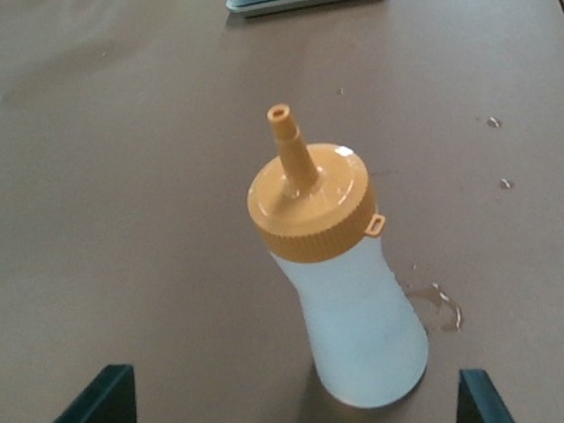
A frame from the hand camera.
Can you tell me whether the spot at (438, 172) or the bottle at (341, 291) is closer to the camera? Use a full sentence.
Of the spot at (438, 172) and the bottle at (341, 291), the one in front from the camera's view is the bottle at (341, 291).
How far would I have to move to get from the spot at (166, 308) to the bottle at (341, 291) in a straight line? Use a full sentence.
As the crow flies, the spot at (166, 308) to the bottle at (341, 291) is 0.21 metres.
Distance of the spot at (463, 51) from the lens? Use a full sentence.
From where the picture was taken, the spot at (463, 51) is about 0.51 metres away.
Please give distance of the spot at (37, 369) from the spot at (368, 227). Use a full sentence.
The 3D distance between the spot at (37, 369) and the spot at (368, 227) comes to 0.30 metres.
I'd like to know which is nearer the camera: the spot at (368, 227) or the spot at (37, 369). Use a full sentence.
Comparing how far the spot at (368, 227) and the spot at (37, 369) are from the camera, the nearer is the spot at (368, 227).
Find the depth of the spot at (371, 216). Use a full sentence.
From the viewpoint of this photo, the spot at (371, 216) is 0.22 metres away.
